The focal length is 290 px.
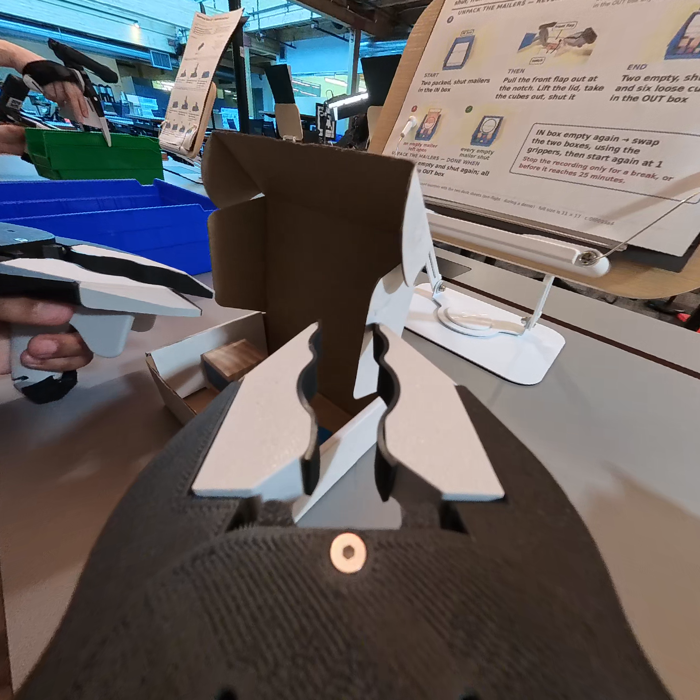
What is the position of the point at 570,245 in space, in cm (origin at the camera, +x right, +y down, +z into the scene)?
(17.1, -8.1, 22.8)

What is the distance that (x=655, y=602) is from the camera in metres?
0.167

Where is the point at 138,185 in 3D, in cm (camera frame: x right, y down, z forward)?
(-36.4, -28.3, 50.6)

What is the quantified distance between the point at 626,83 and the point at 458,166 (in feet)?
0.400

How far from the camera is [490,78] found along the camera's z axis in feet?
0.891

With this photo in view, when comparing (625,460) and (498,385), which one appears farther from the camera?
(498,385)

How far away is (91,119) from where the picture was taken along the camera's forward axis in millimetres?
719

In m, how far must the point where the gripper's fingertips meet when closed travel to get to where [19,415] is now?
0.274

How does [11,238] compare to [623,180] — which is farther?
[623,180]

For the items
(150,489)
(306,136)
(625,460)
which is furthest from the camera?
(306,136)

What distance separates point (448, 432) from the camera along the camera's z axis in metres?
0.077

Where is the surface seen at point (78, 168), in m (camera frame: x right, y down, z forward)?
(-0.692, -0.463, 0.750)

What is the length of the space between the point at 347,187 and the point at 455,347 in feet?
0.854

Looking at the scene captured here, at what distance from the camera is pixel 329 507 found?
0.636 feet

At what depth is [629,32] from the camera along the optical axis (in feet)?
0.716

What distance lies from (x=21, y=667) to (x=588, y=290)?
128.57 inches

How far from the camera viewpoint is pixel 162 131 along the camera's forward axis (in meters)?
1.108

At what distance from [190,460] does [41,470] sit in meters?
0.216

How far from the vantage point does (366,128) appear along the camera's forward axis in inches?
94.14

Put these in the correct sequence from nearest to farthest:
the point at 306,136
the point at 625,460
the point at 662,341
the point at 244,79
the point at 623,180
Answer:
1. the point at 623,180
2. the point at 625,460
3. the point at 662,341
4. the point at 244,79
5. the point at 306,136

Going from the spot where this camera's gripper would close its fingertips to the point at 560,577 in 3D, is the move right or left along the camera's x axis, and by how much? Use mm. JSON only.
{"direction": "right", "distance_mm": 36}

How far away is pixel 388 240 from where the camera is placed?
159 mm

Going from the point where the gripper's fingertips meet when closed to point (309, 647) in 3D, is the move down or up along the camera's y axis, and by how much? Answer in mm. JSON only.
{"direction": "down", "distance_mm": 55}

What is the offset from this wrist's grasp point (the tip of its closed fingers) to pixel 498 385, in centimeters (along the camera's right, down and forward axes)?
(15.8, 5.2, 16.0)

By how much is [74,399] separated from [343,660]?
307mm

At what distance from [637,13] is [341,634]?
0.399m

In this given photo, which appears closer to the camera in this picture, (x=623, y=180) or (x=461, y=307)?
(x=623, y=180)
